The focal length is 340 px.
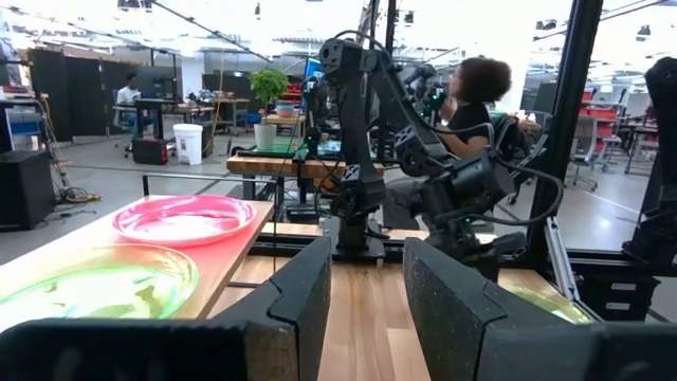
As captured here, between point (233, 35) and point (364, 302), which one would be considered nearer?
point (364, 302)

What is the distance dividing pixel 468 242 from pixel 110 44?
6001 mm

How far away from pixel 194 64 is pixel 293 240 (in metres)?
5.063

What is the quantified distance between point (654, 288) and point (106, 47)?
6211 mm

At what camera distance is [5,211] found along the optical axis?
2646 mm

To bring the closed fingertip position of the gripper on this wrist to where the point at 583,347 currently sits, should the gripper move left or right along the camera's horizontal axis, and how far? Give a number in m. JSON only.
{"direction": "right", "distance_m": 0.018}

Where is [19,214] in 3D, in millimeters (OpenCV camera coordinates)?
(-2547, 170, 2682)

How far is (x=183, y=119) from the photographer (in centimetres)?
521.5

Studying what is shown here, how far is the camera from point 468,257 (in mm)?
494

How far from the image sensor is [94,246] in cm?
35.5

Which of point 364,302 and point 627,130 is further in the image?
point 627,130

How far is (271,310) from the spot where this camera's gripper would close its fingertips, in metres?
0.054

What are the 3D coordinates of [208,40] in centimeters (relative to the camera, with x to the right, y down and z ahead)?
(-187.9, -216.6, 484.0)

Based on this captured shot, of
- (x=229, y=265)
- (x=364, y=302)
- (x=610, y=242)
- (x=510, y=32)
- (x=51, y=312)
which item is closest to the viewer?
(x=51, y=312)

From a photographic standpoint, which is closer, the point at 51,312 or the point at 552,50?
the point at 51,312

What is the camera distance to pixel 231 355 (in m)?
0.034

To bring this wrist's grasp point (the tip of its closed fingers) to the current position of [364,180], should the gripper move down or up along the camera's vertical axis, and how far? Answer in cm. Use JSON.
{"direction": "up", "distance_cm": 4.2}

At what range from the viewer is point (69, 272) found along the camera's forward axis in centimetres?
30.1

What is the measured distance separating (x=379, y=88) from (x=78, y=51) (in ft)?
19.627

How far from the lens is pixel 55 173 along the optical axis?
3.527 metres

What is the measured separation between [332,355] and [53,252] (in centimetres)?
32.4

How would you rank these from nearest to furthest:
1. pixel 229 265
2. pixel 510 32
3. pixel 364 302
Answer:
pixel 229 265 → pixel 364 302 → pixel 510 32

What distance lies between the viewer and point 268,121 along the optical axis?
213.6cm

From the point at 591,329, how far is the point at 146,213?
479 millimetres

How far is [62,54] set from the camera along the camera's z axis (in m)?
4.748

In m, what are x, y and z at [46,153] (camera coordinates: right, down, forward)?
(-2.726, -0.360, 3.127)

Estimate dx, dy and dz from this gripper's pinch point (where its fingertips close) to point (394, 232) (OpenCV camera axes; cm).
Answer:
(11.1, 7.1, 67.4)
